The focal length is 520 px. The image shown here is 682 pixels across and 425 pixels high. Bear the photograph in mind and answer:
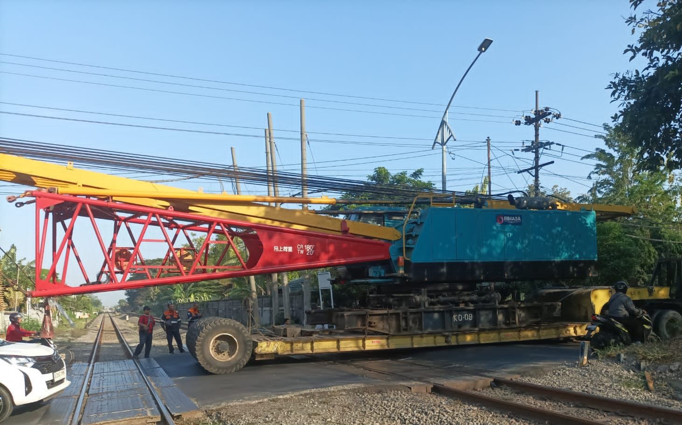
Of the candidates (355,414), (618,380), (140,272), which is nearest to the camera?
(355,414)

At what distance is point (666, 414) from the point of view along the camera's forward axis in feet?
21.4

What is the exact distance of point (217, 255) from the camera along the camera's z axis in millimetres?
33562

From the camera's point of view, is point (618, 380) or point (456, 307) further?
point (456, 307)

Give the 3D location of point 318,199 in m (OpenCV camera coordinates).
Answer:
(-0.58, -0.34, 13.52)

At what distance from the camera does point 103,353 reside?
67.4 feet

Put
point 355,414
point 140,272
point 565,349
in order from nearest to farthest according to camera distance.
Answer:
point 355,414 → point 140,272 → point 565,349

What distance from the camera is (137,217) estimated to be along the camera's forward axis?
1214 cm

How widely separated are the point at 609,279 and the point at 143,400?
62.7 ft

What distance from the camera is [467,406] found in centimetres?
775

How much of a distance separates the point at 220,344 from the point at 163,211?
10.6 ft

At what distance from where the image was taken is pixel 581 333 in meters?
15.3

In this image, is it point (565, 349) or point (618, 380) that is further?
point (565, 349)

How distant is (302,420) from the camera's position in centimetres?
734

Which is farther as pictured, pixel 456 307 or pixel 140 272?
pixel 456 307

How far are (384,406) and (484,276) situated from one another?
7.49 metres

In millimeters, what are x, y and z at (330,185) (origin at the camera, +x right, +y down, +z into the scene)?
(-357, -867, 17094)

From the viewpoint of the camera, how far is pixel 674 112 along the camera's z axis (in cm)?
1098

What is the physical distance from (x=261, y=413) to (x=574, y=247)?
441 inches

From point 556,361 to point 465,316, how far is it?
3.10 m

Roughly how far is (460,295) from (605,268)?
32.0ft

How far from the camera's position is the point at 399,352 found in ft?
49.6

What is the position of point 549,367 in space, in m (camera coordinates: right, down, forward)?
(4.24, 3.16, 10.68)
